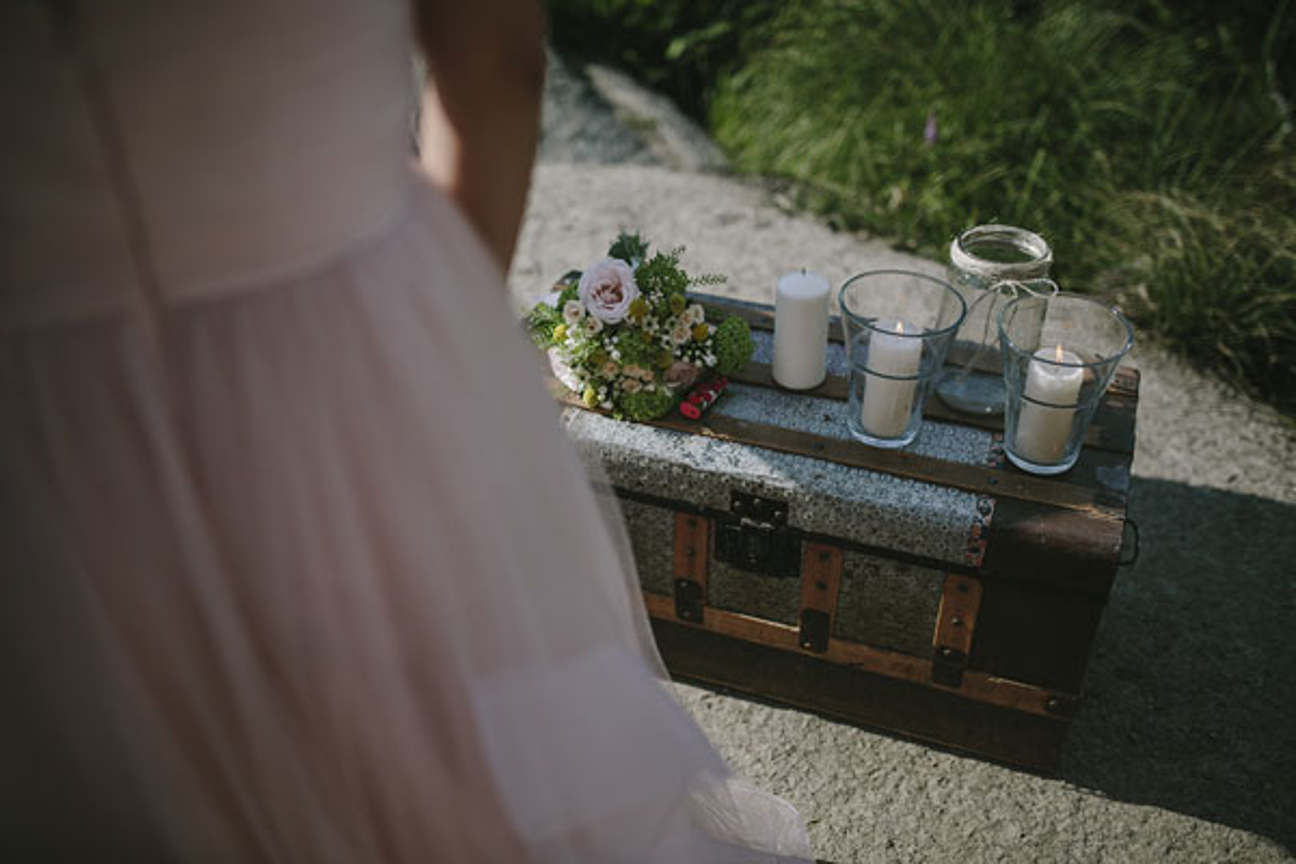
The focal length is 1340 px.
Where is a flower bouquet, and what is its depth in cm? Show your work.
Location: (636, 331)
Edges: (528, 316), (750, 348)
Span in the image = sqrt((750 - 528)^2 + (348 - 316)^2) = 224 px
Physical span ≈ 23.8 cm
Distance = focal length * physical span / span in the image = 1340 * 23.8 / 224 = 142.4 cm
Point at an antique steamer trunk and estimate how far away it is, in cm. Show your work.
Location: (871, 558)
Edges: (569, 433), (1096, 623)
Span in the image = sqrt((1096 - 569)^2 + (623 - 433)^2) = 560 px
Physical span ≈ 57.1 cm
Distance = focal length * physical span / span in the image = 1340 * 57.1 / 560 = 136.6 cm
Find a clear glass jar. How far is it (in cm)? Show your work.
Location: (986, 299)
Edges: (962, 411), (1009, 225)
Span in the image = sqrt((1009 - 962)^2 + (411 - 225)^2) = 192 px
Physical span ≈ 20.8 cm
Distance = focal length * physical span / span in the image = 1340 * 20.8 / 192 = 145.2 cm
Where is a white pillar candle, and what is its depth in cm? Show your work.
Location: (1046, 417)
Edges: (1037, 463), (1061, 346)
Span in the image = sqrt((1061 - 1037)^2 + (463 - 346)^2) = 119 px
Physical span ≈ 11.6 cm
Distance = focal length * physical span / span in the image = 1340 * 11.6 / 119 = 130.6 cm
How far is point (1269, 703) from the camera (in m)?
1.49
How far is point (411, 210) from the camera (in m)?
0.90
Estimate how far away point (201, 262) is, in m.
0.83
